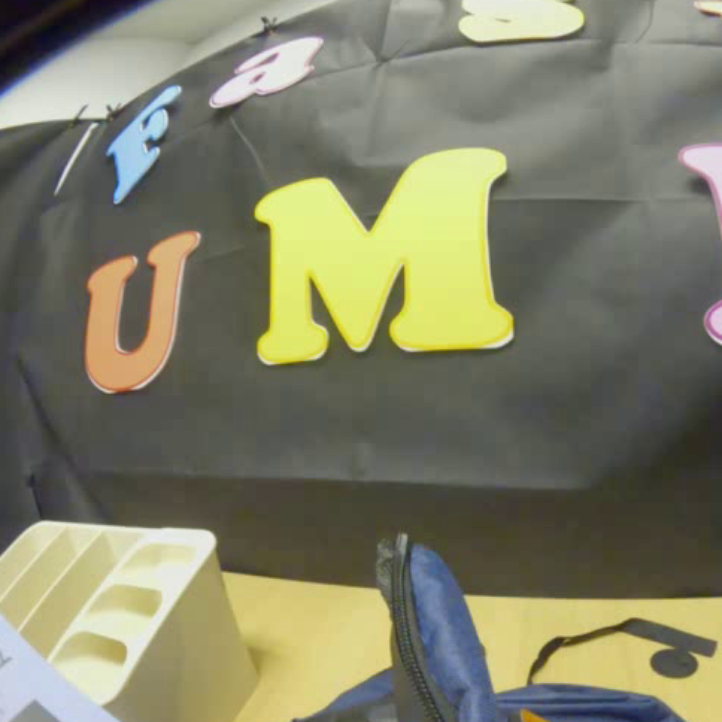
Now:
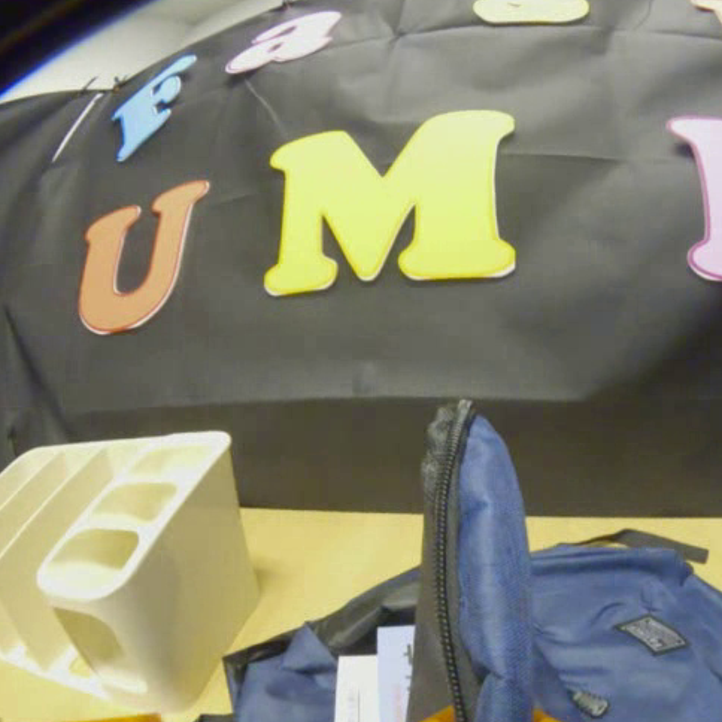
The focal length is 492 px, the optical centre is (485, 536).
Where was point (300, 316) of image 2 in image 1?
[296, 387]
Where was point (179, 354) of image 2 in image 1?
[182, 420]
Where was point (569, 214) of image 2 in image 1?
[572, 269]
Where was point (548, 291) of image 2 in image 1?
[549, 363]
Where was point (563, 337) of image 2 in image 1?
[566, 415]
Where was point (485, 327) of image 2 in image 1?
[483, 405]
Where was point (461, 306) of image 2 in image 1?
[458, 380]
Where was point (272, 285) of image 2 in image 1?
[264, 354]
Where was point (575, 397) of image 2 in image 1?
[578, 484]
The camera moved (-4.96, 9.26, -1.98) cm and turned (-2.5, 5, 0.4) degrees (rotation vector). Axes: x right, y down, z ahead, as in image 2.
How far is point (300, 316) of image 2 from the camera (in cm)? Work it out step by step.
In image 1: (296, 387)
Lens distortion: too large to triangulate
Depth by eye ≈ 56.5 cm
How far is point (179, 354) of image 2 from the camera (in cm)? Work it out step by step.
In image 1: (182, 420)
Lens distortion: too large to triangulate
Depth by eye ≈ 60.1 cm
